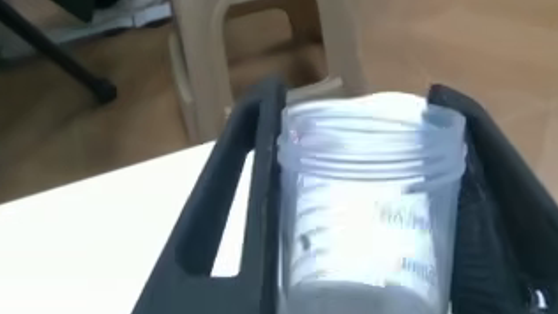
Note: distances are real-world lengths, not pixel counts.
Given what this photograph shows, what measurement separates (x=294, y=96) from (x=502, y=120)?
464 mm

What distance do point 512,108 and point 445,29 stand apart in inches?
12.22

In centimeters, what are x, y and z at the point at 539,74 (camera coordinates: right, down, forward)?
(60.0, -18.9, 127.4)

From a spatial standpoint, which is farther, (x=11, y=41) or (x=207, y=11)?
(x=11, y=41)

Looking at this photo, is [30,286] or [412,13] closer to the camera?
[30,286]

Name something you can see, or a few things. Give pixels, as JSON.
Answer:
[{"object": "clear threaded tube", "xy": [368, 203]}]

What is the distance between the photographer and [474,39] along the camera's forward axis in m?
1.382

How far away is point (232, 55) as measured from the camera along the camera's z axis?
1.420 m

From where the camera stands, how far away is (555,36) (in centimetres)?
135.5

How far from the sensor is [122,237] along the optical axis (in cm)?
24.1

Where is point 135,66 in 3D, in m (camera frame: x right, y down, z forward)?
(-0.359, -0.230, 1.456)

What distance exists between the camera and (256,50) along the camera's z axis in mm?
1421

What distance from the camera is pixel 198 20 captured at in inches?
37.44

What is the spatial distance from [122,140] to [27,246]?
1.075m

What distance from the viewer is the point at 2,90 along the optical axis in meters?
1.455

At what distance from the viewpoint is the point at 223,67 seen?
1031mm

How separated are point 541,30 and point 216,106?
2.804ft

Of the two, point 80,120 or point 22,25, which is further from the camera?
point 80,120
